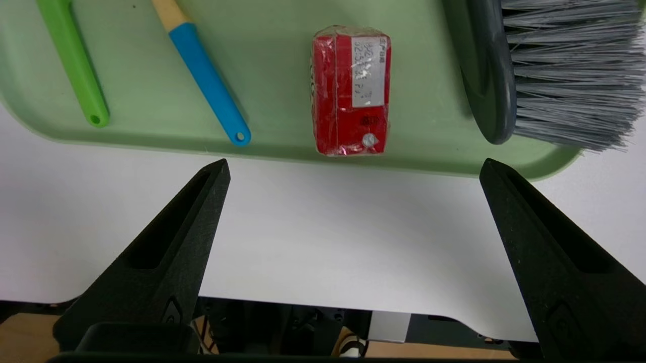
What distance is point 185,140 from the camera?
0.232 meters

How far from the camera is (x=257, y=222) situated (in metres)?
0.259

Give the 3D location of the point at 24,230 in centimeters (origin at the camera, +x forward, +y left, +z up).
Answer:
(26.6, 24.6, -3.7)

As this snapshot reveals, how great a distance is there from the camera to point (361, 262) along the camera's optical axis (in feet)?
0.892

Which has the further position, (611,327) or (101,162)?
(101,162)

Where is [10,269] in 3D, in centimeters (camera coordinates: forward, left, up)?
(28.3, 27.3, -7.3)

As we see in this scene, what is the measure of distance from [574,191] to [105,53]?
0.341 meters

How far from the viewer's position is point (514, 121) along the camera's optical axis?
0.174 metres

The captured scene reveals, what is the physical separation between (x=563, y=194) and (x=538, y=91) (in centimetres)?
11.7

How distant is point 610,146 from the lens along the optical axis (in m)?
0.178

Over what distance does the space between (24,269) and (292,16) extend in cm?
31.0

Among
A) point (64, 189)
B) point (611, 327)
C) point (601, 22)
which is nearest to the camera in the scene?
point (611, 327)

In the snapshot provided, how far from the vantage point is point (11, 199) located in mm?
255

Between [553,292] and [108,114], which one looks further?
[108,114]

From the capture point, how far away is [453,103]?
8.60 inches

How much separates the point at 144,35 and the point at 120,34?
0.59 inches

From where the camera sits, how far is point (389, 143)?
9.06 inches

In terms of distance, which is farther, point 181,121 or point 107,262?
point 107,262

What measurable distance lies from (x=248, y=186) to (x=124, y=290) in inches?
7.01

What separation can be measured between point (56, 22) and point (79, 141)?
0.247 feet

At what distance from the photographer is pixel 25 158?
0.792 ft

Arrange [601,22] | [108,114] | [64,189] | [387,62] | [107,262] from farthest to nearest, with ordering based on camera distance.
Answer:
[107,262] → [64,189] → [108,114] → [601,22] → [387,62]

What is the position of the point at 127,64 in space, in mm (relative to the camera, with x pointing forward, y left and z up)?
(213, 129, 79)
